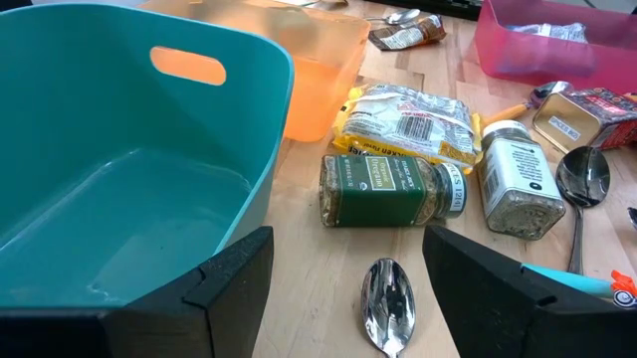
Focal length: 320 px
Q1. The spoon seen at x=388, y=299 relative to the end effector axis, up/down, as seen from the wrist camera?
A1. Down 8.3 cm.

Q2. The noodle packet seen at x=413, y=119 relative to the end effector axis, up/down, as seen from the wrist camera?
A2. Up 0.9 cm.

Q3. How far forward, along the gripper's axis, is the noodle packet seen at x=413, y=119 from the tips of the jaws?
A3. Roughly 19.7 cm.

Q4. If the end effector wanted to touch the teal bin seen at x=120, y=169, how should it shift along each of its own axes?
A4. Left 18.1 cm / down 2.8 cm / forward 16.2 cm.

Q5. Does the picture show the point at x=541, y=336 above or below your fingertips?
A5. Below.

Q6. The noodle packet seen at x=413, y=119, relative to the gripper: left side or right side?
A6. Right.

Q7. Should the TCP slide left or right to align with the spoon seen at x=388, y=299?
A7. Right.

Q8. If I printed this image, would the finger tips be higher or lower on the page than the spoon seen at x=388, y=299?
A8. Higher.

